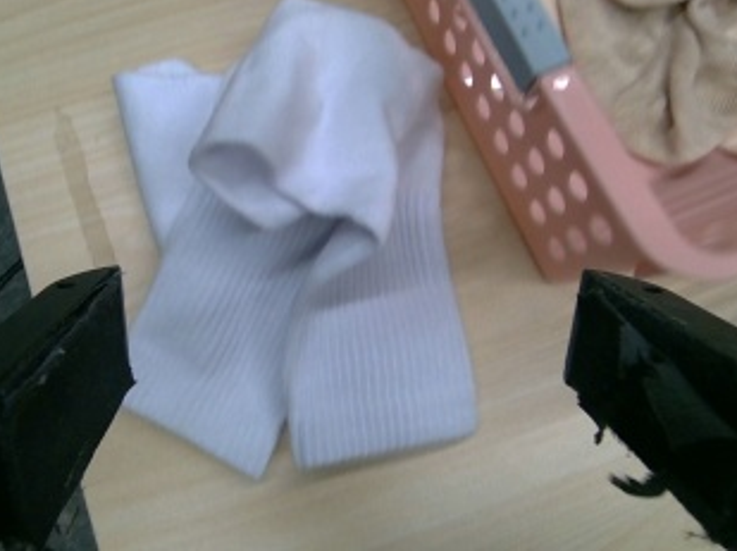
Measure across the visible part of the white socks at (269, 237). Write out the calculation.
True size ≈ 11.7 cm
Edges: (160, 250), (440, 218)
Size in the image = sqrt((440 - 160)^2 + (250 - 218)^2) = 282 px
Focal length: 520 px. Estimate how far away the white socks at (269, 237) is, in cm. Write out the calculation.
Depth = focal length * true size / size in the image = 520 * 11.7 / 282 = 21.6 cm
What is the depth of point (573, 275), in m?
0.184
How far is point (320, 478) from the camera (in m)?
0.197
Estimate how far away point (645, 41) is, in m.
0.213
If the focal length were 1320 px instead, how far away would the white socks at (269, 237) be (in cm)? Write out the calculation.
Depth = focal length * true size / size in the image = 1320 * 11.7 / 282 = 54.8 cm
